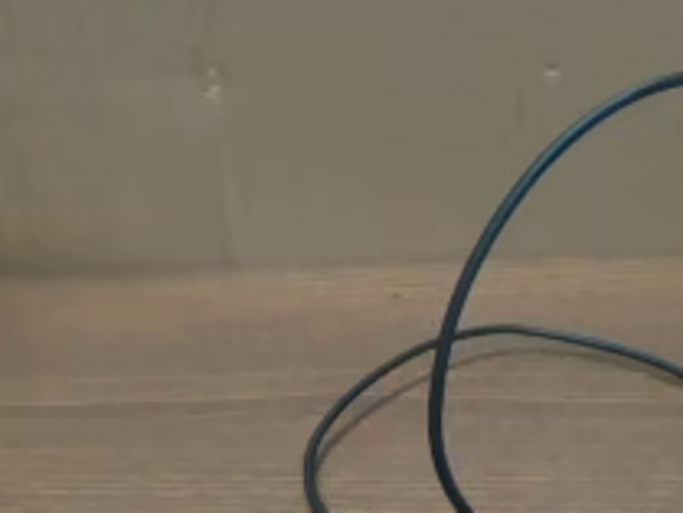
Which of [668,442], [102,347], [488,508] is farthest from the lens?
[102,347]

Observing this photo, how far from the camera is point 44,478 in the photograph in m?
0.46

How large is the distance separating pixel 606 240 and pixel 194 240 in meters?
0.24

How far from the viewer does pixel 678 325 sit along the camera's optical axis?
1.729ft

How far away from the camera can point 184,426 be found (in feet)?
1.59

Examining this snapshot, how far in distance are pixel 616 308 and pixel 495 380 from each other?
95mm

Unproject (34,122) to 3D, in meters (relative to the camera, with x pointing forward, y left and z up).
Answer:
(0.634, 0.180, 0.078)

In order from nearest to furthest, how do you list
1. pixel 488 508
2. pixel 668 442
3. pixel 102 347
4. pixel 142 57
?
pixel 488 508 → pixel 668 442 → pixel 102 347 → pixel 142 57

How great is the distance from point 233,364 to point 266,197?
0.428 feet

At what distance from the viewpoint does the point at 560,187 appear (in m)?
0.60

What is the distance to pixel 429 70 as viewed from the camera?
0.58m

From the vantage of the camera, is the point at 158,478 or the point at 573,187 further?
the point at 573,187

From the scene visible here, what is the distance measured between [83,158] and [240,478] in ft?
0.89

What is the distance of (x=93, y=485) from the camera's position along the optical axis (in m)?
0.45

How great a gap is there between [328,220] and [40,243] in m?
0.18

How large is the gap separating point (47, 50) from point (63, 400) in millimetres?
212

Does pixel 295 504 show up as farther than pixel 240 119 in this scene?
No

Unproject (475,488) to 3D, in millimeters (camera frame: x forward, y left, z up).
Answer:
(420, -54, -93)

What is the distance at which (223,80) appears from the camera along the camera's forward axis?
0.60 m

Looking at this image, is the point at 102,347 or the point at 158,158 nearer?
the point at 102,347

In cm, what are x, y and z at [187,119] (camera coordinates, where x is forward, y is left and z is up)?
(61.8, 8.8, 7.8)

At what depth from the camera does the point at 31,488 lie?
0.45 m

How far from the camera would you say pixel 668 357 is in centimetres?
49.8
